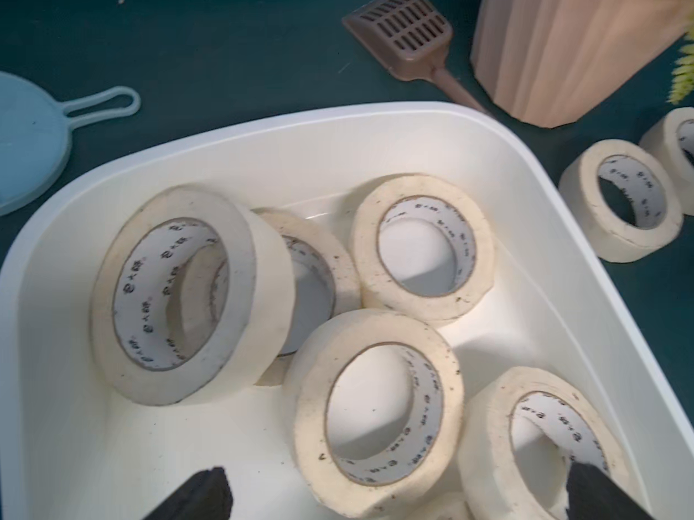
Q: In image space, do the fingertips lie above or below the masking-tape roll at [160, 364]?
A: below
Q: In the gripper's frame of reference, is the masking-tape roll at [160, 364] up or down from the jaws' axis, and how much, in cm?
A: 5.4 centimetres down
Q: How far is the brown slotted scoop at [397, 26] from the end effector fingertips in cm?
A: about 37.2 centimetres
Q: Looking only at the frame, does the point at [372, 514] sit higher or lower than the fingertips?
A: lower
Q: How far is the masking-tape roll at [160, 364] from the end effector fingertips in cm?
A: about 16.6 centimetres
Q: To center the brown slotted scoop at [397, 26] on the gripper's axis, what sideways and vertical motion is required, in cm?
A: 0.4 centimetres to the left / 10.6 centimetres up
